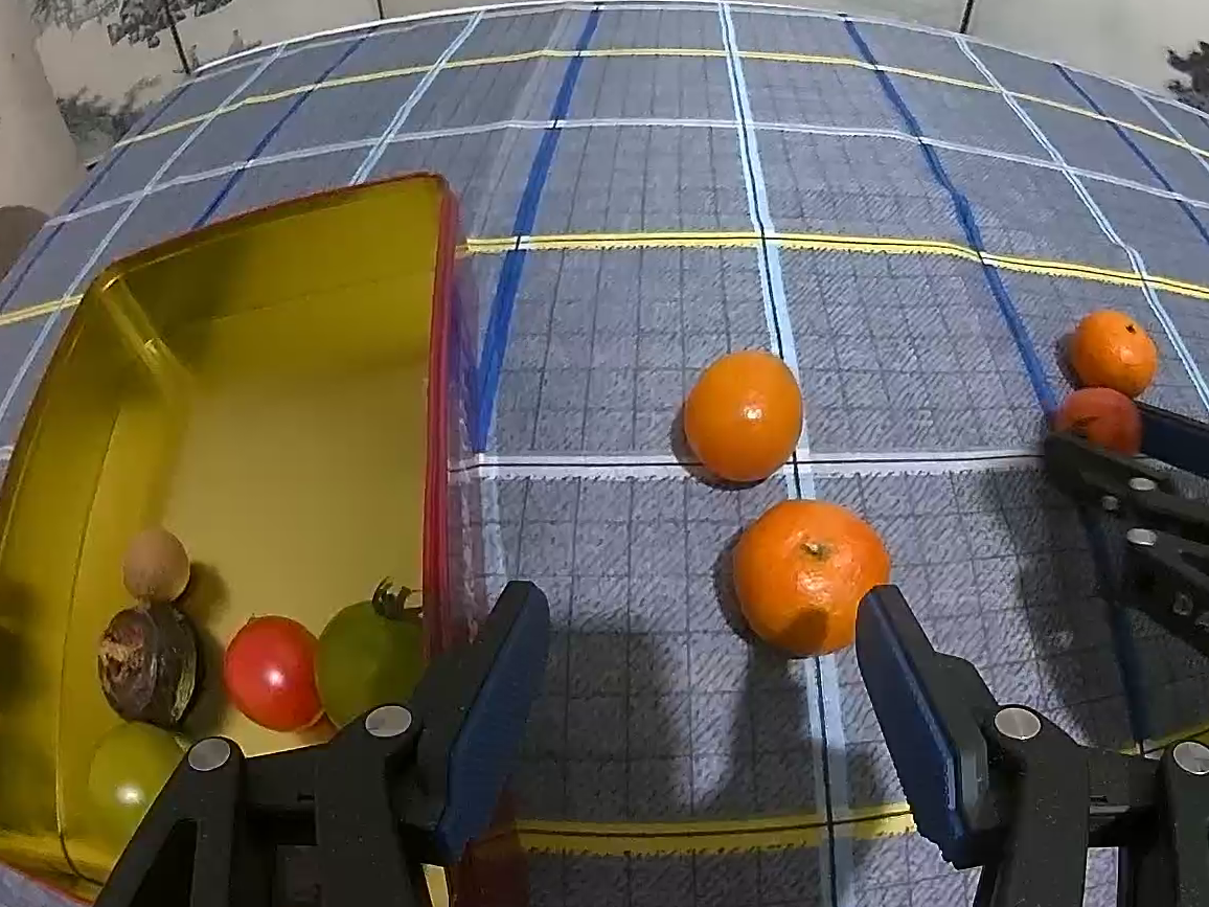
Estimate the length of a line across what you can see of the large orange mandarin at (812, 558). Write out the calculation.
Physical span ≈ 3.8 cm
Edge pixels: (766, 642), (841, 507)
Apparent span = √((841 - 766)² + (642 - 507)²) = 154 px
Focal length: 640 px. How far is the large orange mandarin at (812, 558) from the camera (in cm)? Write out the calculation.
Distance from the camera = focal length · physical span / apparent span = 640 · 3.8 / 154 = 15.8 cm
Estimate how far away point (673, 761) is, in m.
0.15
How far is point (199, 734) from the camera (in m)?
0.13
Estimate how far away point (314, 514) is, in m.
0.18
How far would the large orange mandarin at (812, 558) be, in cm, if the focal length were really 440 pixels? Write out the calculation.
Distance from the camera = focal length · physical span / apparent span = 440 · 3.8 / 154 = 10.9 cm
